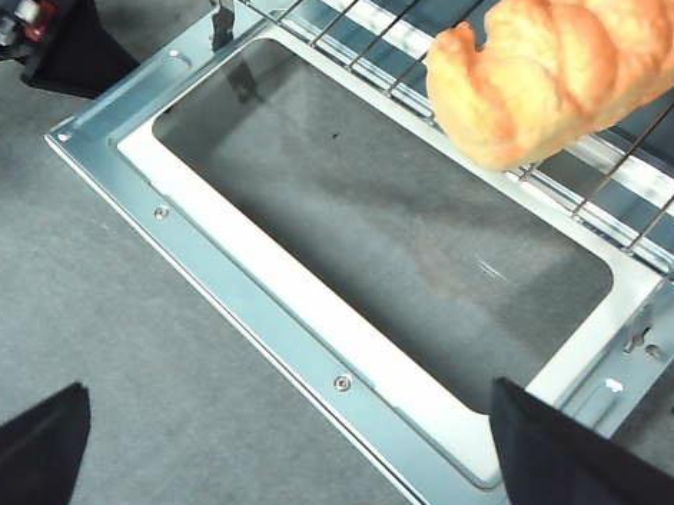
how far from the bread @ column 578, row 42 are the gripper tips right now 168 mm
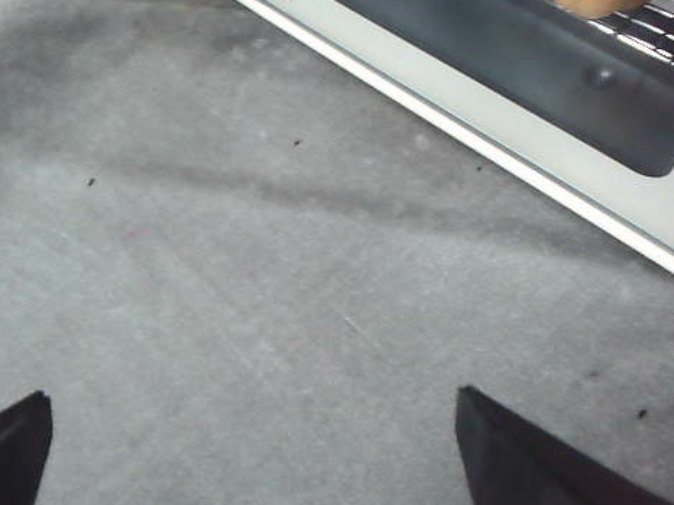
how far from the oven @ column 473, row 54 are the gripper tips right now 293 mm
